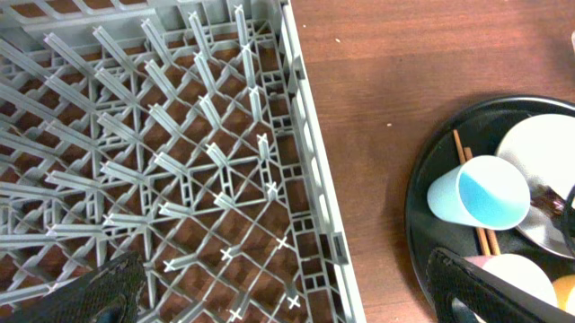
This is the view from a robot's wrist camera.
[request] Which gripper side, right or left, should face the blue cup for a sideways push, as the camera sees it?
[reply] Right.
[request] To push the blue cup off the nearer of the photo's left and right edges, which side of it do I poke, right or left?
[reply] Left.
